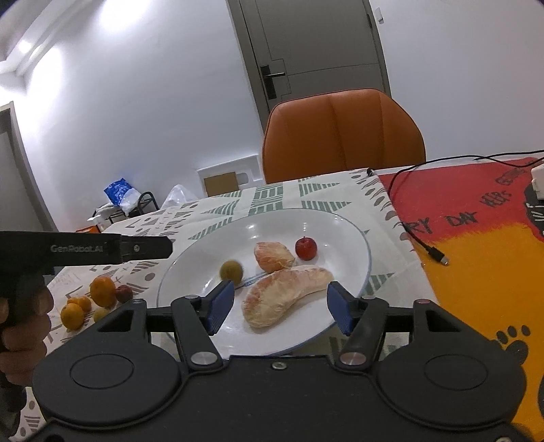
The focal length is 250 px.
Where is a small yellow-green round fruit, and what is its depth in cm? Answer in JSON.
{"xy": [231, 270], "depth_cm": 25.6}
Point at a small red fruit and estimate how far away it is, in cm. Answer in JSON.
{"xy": [305, 247], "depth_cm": 26.4}
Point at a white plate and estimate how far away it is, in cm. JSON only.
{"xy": [342, 246], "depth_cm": 24.4}
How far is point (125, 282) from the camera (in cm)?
31.2
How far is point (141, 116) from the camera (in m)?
1.58
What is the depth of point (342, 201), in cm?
37.5
